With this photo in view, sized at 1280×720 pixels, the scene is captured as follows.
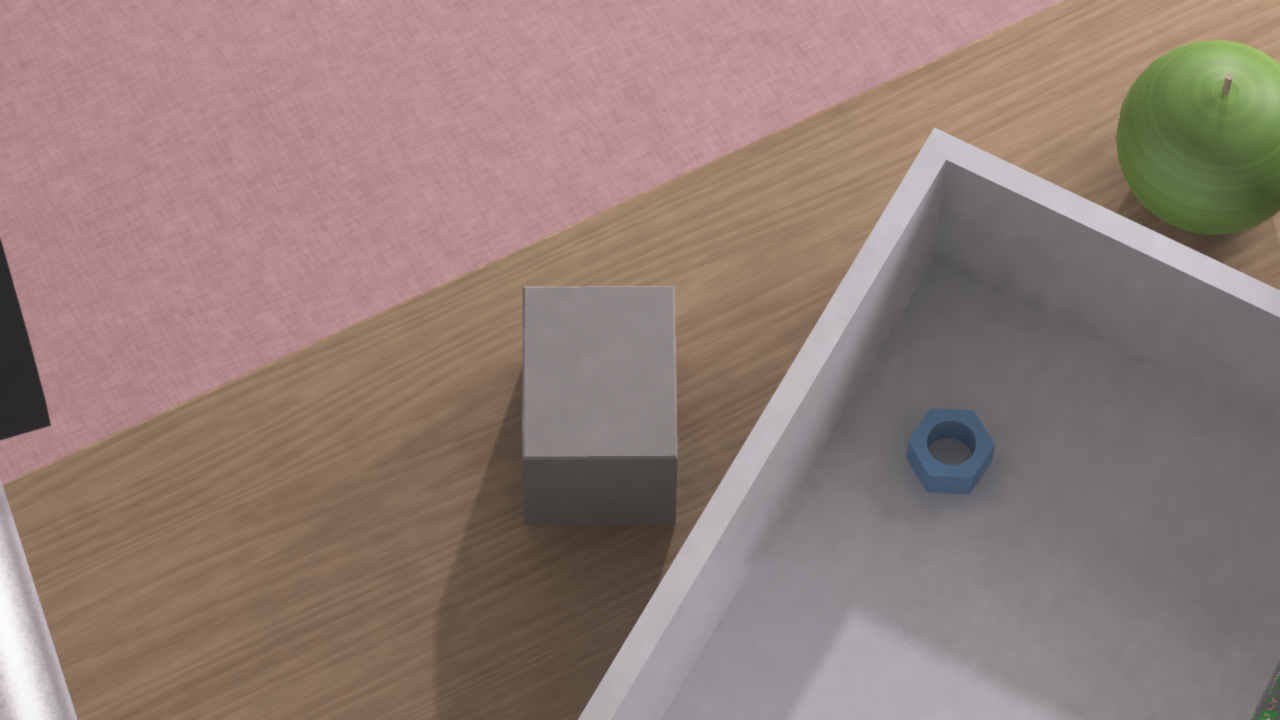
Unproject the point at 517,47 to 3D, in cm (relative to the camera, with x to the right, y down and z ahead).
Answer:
(-7.4, -18.9, 271.1)

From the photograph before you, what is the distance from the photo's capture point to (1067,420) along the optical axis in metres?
1.546

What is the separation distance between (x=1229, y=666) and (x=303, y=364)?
0.335 m

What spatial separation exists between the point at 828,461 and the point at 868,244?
8.6cm

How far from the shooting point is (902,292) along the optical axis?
60.94 inches

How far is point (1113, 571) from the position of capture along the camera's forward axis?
152.0cm

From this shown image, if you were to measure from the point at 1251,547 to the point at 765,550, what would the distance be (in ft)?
0.543

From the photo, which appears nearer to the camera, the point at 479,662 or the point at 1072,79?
the point at 479,662

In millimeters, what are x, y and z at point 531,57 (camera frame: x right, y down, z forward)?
(-66, -183, 2708)

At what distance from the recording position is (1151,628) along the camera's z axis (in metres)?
1.511

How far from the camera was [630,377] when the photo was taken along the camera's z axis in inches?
58.93

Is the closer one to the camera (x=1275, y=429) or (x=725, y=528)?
(x=725, y=528)

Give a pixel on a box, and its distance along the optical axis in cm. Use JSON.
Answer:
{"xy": [599, 405], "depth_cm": 149.2}

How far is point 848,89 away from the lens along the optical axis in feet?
8.855

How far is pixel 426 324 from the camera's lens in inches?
61.63

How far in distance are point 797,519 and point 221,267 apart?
1157 millimetres

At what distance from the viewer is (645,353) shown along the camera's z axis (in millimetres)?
1501
